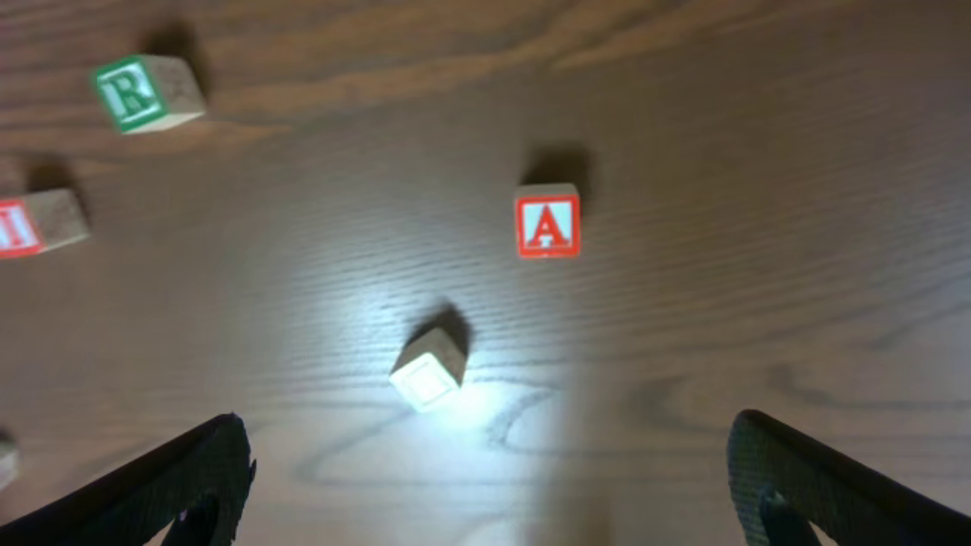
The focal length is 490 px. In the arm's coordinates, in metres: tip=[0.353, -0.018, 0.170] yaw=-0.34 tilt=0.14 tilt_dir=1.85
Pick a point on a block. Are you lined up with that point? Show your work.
Block: pixel (146, 85)
Spot straight below the gripper: (510, 230)
Offset right in the image ~ -0.172 m
Offset up in the image ~ 0.074 m
Image right, in the arm's axes = (cos(yaw), sin(yaw)) = (cos(-0.34), sin(-0.34)) = (0.943, -0.333)
Image up, in the arm's axes = (-sin(yaw), cos(yaw)) = (0.333, 0.943)
Move = offset right * image right + offset up * image up = -0.172 * (0.943, -0.333) + 0.074 * (0.333, 0.943) = (-0.138, 0.127) m
New position = tip + move = (0.353, -0.018) + (-0.138, 0.127) = (0.215, 0.109) m
Length of the move = sqrt((-0.138)**2 + 0.127**2) = 0.188 m
Lined up (within 0.02 m)? 0.188 >= 0.02, so no
